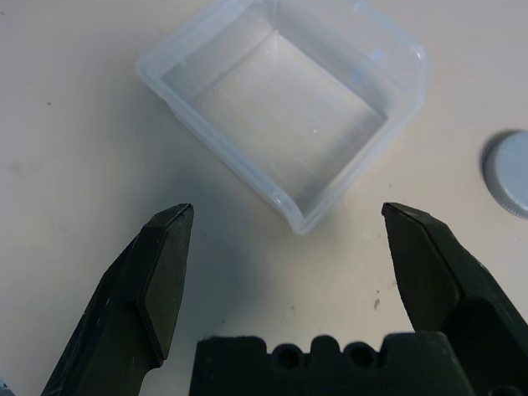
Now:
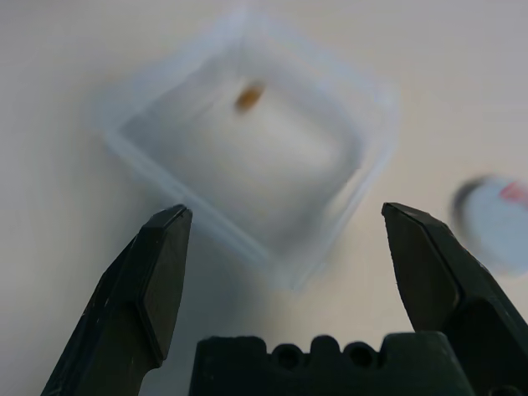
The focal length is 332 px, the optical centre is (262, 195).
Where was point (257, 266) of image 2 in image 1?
[286, 205]
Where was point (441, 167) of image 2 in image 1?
[469, 121]
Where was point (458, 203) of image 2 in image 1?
[486, 156]
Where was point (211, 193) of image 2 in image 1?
[245, 138]
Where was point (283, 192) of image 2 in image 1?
[313, 139]
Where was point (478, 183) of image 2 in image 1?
[506, 138]
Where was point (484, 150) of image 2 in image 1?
[517, 105]
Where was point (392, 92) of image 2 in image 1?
[425, 46]
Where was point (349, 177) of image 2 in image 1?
[377, 127]
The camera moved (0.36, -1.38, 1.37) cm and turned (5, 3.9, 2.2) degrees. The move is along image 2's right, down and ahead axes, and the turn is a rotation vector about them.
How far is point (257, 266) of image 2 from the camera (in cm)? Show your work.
In image 1: (286, 205)
Lens distortion: small
Corrected for the turn = (286, 205) rotated by (-5, -3.9, -2.2) degrees = (264, 234)
Parallax in y = 234 - 266 = -32 px
Pixels from centre = 234 - 195 = 39 px
Depth = (focal length * move down - pixels from centre * move ahead) / parallax = (332 * (-1.38) - 39 * 1.37) / (-32) = (-458.16 - 53.43) / (-32) = -511.59 / (-32) = 16.0 cm
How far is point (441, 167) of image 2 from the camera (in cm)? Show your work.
In image 1: (469, 121)
Lens distortion: small
Corrected for the turn = (469, 121) rotated by (-5, -3.9, -2.2) degrees = (434, 146)
Parallax in y = 146 - 167 = -21 px
Pixels from centre = 146 - 195 = -49 px
Depth = (focal length * move down - pixels from centre * move ahead) / parallax = (332 * (-1.38) - (-49) * 1.37) / (-21) = (-458.16 - (-67.13)) / (-21) = -391.03 / (-21) = 18.6 cm
